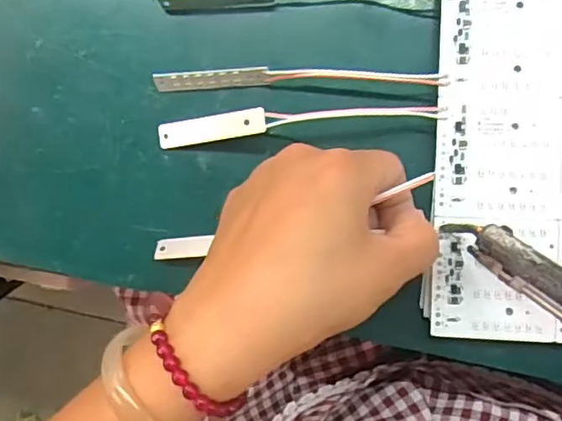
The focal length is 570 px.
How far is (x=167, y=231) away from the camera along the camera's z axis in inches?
11.79

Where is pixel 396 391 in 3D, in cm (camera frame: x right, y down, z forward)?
(6.9, 10.8, 34.1)

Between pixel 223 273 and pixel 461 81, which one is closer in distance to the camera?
pixel 223 273

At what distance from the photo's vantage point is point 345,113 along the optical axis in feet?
0.92

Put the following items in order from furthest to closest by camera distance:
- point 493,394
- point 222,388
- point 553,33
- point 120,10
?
1. point 493,394
2. point 120,10
3. point 553,33
4. point 222,388

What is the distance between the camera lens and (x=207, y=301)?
216 millimetres

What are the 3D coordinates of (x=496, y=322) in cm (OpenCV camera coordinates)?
(10.3, 5.3, 27.3)

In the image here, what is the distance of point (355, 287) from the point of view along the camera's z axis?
0.717ft

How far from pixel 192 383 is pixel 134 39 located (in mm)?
186

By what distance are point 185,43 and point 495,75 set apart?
15.6 centimetres

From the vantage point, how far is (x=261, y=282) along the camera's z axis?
0.700 ft

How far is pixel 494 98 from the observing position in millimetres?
272

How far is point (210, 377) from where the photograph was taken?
20.7cm

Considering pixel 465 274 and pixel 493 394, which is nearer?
pixel 465 274

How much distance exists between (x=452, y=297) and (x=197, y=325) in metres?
0.13

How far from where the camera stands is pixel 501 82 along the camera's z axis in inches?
10.68

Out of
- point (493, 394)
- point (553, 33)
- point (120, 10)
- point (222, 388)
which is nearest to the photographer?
point (222, 388)

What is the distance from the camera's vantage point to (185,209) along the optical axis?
0.982 feet

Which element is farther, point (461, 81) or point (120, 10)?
point (120, 10)

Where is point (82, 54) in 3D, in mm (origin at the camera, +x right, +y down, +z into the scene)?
(-106, -83, 305)

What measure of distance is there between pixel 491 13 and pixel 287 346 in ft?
0.60

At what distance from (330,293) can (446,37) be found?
0.465 feet
